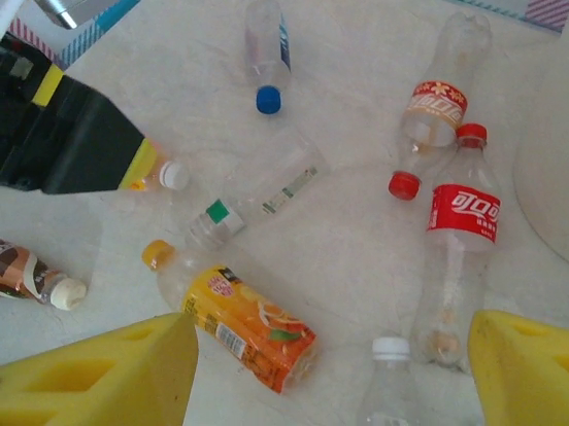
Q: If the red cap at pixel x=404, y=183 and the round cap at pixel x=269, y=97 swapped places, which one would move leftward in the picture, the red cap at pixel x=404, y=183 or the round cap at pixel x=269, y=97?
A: the red cap
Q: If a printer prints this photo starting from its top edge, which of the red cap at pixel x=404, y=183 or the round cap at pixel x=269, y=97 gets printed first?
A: the round cap
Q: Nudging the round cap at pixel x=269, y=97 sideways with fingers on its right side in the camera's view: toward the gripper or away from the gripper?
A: away from the gripper
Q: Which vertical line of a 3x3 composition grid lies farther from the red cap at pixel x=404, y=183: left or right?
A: left
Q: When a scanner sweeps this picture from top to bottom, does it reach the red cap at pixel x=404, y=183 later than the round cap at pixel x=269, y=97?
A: yes
